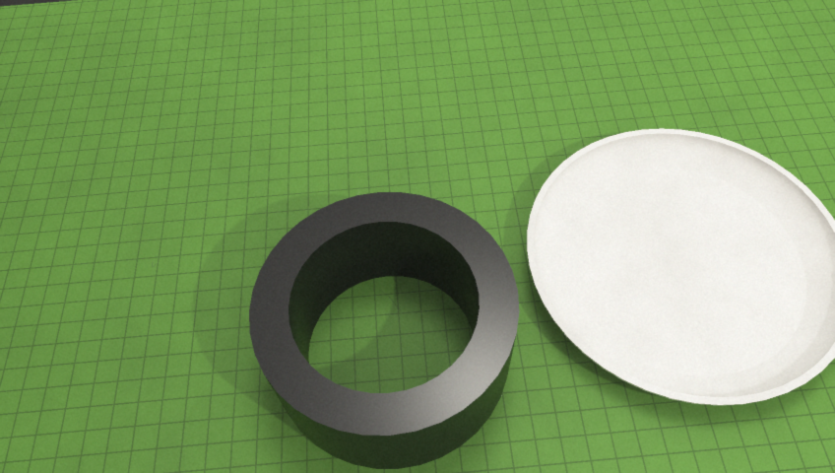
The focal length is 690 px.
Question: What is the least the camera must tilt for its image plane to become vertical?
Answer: 58 deg

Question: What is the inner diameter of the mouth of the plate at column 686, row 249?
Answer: 5.6 inches

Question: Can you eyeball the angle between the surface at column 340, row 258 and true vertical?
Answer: 0 deg

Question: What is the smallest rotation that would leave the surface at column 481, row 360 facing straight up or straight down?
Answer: 0 deg

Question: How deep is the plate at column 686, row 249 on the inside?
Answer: 0.4 inches

